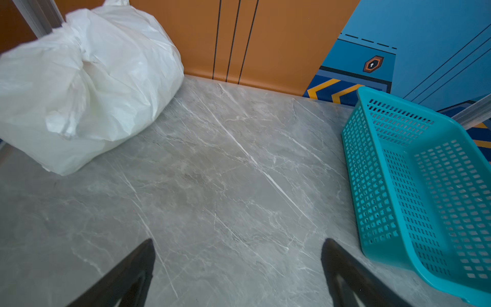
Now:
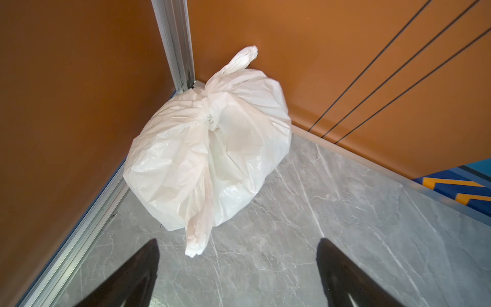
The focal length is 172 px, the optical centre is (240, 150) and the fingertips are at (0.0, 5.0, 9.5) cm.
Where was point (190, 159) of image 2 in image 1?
[53, 70]
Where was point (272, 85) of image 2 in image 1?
[146, 17]
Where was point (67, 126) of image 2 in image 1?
out of view
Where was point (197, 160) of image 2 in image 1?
[64, 71]
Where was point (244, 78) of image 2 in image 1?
[111, 8]
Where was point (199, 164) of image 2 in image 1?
[67, 74]
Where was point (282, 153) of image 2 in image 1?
[171, 69]
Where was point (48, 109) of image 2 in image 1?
out of view
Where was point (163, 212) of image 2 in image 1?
[26, 126]
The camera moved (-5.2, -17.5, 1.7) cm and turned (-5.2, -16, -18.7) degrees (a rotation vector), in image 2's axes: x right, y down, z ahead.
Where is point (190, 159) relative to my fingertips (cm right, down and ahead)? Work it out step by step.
Same point in image 1: (53, 70)
Lens distortion: small
With the camera's turn undone = (53, 70) rotated by (5.2, 16, 18.7) degrees = (158, 27)
Parallax in y = 27 − 159 = -132 px
Pixels from centre = 27 − 150 = -123 px
Depth = (focal length × move down − pixels from centre × move ahead) ÷ parallax = (172 × (-17.5) − (-123) × 1.7) ÷ (-132) = (-3010 − (-209.1)) ÷ (-132) = -2800.9 ÷ (-132) = 21.2 cm
Right of the camera = (x − centre x) × depth ÷ focal length = (190 − 240) × 21.2 ÷ 172 = -6.2 cm
Down from the camera = (y − centre y) × depth ÷ focal length = (159 − 150) × 21.2 ÷ 172 = 1.1 cm
From the fingertips = (right, down, depth) − fingertips = (-6.2, 1.1, 21.2) − (0.0, 5.0, 9.5) = (-6.2, -3.9, 11.7) cm
Is that point where the fingertips would close? no
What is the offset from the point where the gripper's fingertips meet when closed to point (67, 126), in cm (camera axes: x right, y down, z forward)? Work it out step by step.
Same point in image 1: out of view, so can't triangulate
Depth ≈ 21.5 cm
Right of the camera ≈ -21.6 cm
Down from the camera ≈ -2.8 cm
From the fingertips = (right, down, depth) − fingertips = (-21.6, -2.8, 21.5) − (0.0, 5.0, 9.5) = (-21.6, -7.8, 12.0) cm
Is that point where the fingertips would close? no
